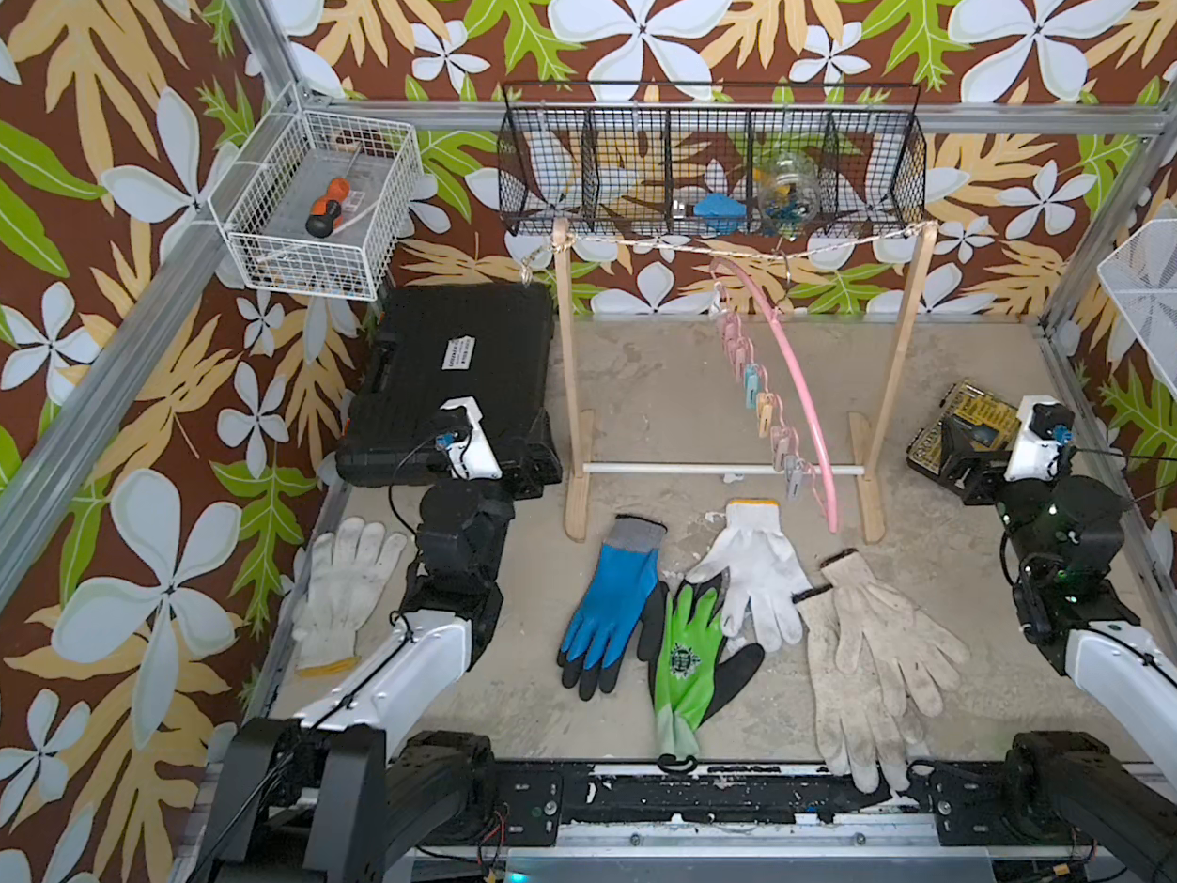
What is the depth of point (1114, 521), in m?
0.613
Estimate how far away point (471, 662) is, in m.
0.632
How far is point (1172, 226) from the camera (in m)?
0.960
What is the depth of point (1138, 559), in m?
0.976
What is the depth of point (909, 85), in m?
0.935
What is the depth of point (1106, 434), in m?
1.131
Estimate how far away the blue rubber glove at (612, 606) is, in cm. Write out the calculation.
Edge pixels: (576, 693), (649, 520)
True size ≈ 23.3 cm
Size in pixels = √((649 − 576)² + (693 − 520)²) = 188 px
Focal length ≈ 690 px
Depth = focal length × true size / size in pixels = 690 × 23.3 / 188 = 85.5 cm
